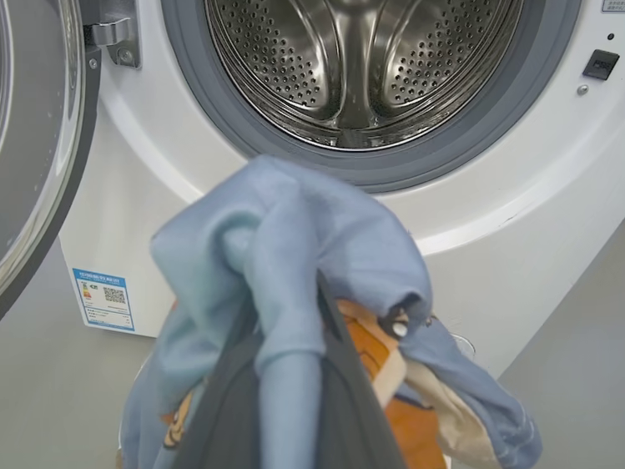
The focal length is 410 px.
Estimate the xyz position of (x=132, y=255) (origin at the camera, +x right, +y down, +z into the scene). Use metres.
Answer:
(-0.203, 0.024, 0.456)

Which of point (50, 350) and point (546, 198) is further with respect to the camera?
point (50, 350)

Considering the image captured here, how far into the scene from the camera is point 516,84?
1.109 ft

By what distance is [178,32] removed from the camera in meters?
0.319

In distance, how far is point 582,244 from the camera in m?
0.418

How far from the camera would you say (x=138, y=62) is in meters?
0.334

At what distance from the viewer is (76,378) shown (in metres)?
0.532

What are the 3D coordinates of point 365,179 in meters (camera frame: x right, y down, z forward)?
(0.053, -0.054, 0.403)

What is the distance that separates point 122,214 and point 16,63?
9.52 inches

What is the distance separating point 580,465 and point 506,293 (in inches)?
11.05

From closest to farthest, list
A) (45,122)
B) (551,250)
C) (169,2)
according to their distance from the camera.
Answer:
(45,122) → (169,2) → (551,250)

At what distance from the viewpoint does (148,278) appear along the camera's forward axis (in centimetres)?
47.7

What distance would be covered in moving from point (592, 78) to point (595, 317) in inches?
23.46

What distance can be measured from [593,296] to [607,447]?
12.96 inches

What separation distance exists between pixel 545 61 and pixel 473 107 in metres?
0.069

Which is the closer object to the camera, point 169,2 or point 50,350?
point 169,2

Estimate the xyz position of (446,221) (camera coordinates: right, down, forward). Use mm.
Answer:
(139, -13, 423)

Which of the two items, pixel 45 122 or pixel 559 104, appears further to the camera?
pixel 559 104

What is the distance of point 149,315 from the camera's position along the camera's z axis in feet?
1.710

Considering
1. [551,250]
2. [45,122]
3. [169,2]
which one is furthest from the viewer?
[551,250]

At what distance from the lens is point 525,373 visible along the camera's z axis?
0.645 m

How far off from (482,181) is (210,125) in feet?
0.875

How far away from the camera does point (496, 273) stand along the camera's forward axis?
17.58 inches
